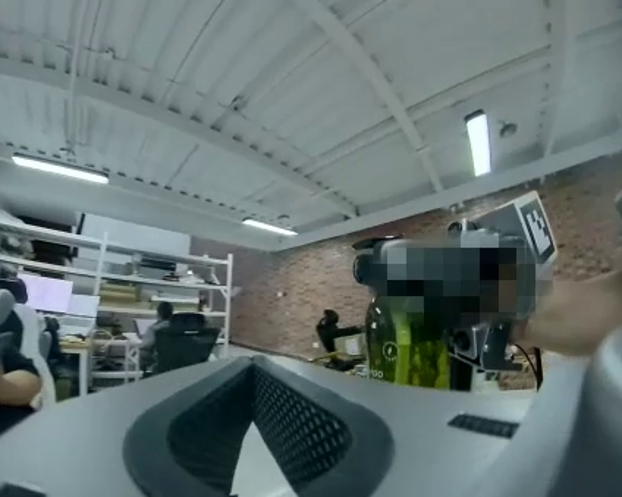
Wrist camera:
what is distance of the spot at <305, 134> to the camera 2.795 meters
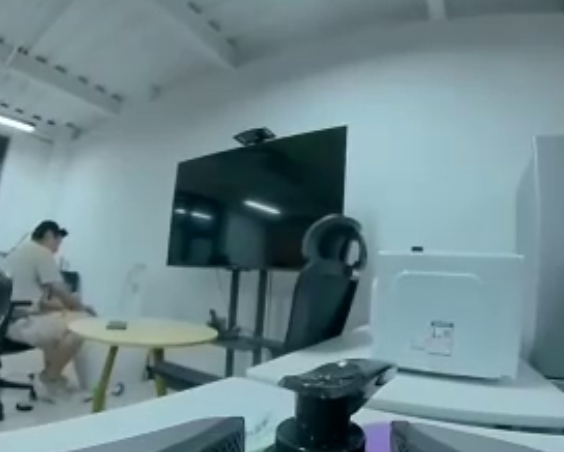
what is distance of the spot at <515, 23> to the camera 1.814 meters
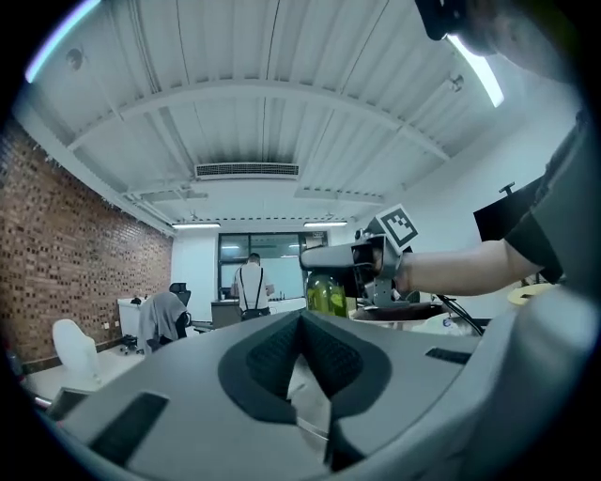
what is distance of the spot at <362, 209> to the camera 4.929 meters
